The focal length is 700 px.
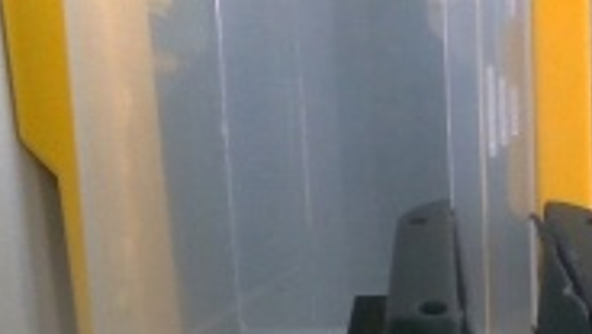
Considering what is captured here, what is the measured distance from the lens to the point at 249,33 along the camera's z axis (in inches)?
5.92

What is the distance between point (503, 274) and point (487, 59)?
29mm

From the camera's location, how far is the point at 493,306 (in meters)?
0.090

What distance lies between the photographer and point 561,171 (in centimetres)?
12.7

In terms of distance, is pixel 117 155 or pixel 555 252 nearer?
pixel 555 252

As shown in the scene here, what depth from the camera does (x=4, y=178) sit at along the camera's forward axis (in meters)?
0.154

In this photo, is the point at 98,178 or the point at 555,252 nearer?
the point at 555,252

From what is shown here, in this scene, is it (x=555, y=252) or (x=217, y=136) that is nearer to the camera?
(x=555, y=252)

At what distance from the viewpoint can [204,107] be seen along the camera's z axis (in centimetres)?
15.0

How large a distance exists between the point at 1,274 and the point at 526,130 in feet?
0.362

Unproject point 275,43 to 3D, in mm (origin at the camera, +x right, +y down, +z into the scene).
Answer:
(-3, -25, 150)

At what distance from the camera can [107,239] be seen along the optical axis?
0.142 meters

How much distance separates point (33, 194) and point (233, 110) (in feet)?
0.147

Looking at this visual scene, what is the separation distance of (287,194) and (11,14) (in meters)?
0.065

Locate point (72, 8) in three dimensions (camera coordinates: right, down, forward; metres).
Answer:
(-0.038, -0.028, 0.136)

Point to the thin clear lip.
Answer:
(490,200)

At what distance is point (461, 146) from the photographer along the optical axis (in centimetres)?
9.1

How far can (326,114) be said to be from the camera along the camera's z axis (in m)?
0.148
